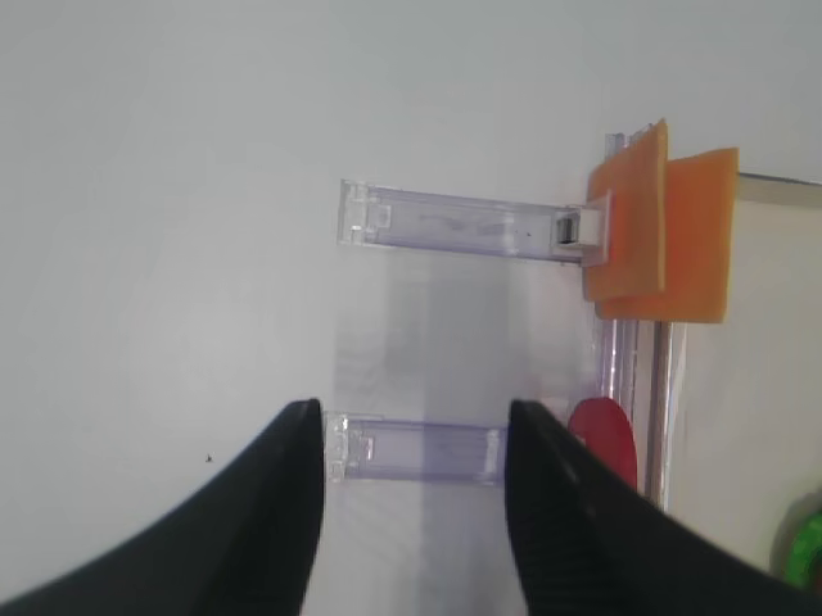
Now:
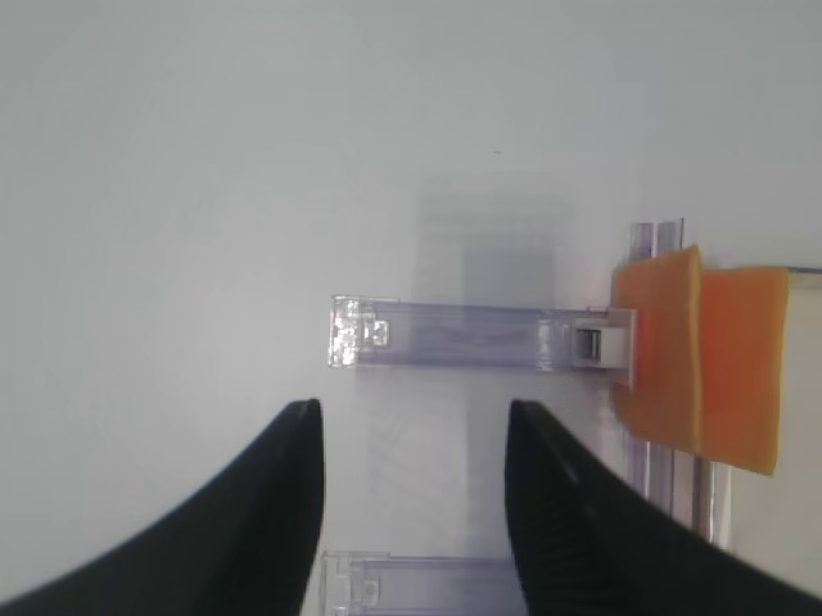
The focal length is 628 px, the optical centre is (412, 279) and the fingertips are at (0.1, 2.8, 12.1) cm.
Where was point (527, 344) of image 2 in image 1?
[516, 234]
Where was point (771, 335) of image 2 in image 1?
[723, 205]
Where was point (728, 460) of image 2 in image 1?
[684, 318]
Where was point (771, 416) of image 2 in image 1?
[721, 273]
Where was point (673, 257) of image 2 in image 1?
[644, 137]
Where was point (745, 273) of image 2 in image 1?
[703, 158]
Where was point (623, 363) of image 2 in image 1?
[598, 241]
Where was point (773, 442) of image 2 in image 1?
[723, 296]
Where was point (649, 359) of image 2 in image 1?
[620, 237]
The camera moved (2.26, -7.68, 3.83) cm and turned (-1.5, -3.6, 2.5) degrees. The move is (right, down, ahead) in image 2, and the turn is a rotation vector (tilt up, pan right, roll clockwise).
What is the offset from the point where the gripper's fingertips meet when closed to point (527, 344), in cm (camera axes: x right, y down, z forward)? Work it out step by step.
Match in image 1: (516, 234)
Lens distortion: small
Without the rotation = (516, 234) rotated by (1.5, 3.6, -2.5) degrees = (555, 211)
Shift in y = 211 - 344 = -133 px
Pixels from centre = 211 - 279 = -68 px
Depth = (focal length · move down - pixels from centre · move ahead) / shift = (628 · (-7.68) - (-68) · 3.83) / (-133) = (-4823.04 - (-260.44)) / (-133) = -4562.6 / (-133) = 34.3 cm
Right of the camera = (x - centre x) · depth / focal length = (527 - 412) · 34.3 / 628 = 6.3 cm
Down from the camera = (y - centre y) · depth / focal length = (344 - 279) · 34.3 / 628 = 3.6 cm
Offset = (right, down, depth) - fingertips = (6.3, 3.6, 34.3) - (0.1, 2.8, 12.1) = (6.2, 0.8, 22.2) cm
Between the fingers? no
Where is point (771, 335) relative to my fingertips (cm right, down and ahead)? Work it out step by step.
Match in image 1: (723, 205)
Lens distortion: small
Without the rotation = (723, 205) rotated by (1.5, 3.6, -2.5) degrees = (771, 171)
Shift in y = 171 - 335 = -164 px
Pixels from centre = 171 - 279 = -108 px
Depth = (focal length · move down - pixels from centre · move ahead) / shift = (628 · (-7.68) - (-108) · 3.83) / (-164) = (-4823.04 - (-413.64)) / (-164) = -4409.4 / (-164) = 26.9 cm
Right of the camera ≈ 15.2 cm
Down from the camera ≈ 2.4 cm
Offset = (right, down, depth) - fingertips = (15.2, 2.4, 26.9) - (0.1, 2.8, 12.1) = (15.1, -0.4, 14.8) cm
Between the fingers? no
